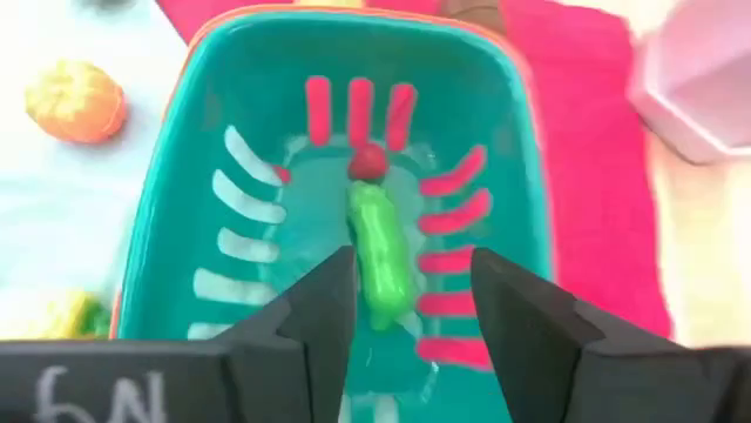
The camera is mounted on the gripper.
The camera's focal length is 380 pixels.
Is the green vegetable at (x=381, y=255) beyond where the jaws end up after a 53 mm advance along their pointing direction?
Yes.
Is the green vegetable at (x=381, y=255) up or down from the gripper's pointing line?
Down.
